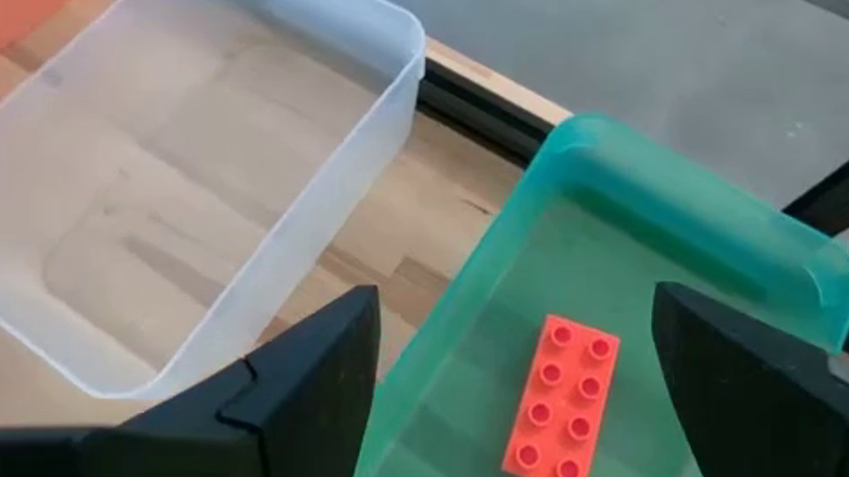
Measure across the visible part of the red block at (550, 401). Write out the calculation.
Actual size ≈ 3.2 cm
Opposite edges: (523, 394), (601, 416)
Size in the image = √((601 - 523)² + (416 - 394)²) = 81 px
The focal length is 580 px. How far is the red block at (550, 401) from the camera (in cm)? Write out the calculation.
Distance from the camera = focal length · actual size / size in the image = 580 · 3.2 / 81 = 22.9 cm
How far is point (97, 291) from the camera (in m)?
0.26
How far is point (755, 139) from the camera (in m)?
1.32
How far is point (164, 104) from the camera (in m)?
0.30
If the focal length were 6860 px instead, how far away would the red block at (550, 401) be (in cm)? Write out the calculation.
Distance from the camera = focal length · actual size / size in the image = 6860 · 3.2 / 81 = 271.0 cm
